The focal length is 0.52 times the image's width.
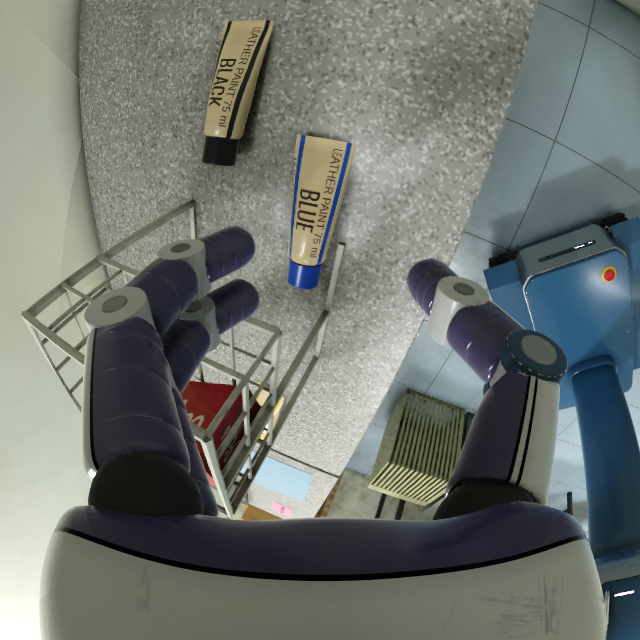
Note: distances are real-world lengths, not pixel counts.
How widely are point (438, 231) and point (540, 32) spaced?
919 mm

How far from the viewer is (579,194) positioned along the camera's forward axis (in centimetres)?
74.7

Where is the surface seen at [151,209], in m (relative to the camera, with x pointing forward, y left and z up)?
(0.334, 0.194, 0.127)

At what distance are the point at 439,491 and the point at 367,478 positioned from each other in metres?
1.019

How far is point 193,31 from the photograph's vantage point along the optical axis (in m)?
0.194

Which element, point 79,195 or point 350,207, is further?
point 79,195

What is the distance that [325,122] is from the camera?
220 millimetres

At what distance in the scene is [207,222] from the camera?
0.318m

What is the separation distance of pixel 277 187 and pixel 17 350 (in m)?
0.402

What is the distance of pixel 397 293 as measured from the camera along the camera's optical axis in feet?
0.954

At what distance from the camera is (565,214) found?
80.4 centimetres

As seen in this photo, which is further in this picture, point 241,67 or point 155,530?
point 241,67

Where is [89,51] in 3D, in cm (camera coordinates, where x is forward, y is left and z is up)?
(22.1, 26.1, 30.4)

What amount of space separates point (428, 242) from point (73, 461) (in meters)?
0.673

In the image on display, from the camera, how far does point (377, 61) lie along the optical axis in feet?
0.585

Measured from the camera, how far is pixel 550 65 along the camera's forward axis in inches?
22.17

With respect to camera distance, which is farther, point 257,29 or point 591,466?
point 591,466

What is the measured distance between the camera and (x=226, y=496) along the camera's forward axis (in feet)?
0.633

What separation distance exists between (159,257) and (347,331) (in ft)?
0.851

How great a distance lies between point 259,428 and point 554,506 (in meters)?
2.658

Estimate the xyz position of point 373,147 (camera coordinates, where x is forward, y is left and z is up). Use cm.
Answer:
(22.0, -4.0, 12.7)

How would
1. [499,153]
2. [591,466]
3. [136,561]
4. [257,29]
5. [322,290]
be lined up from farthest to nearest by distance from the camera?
[499,153], [591,466], [322,290], [257,29], [136,561]

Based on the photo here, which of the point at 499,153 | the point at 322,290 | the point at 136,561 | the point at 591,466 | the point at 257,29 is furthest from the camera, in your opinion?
the point at 499,153
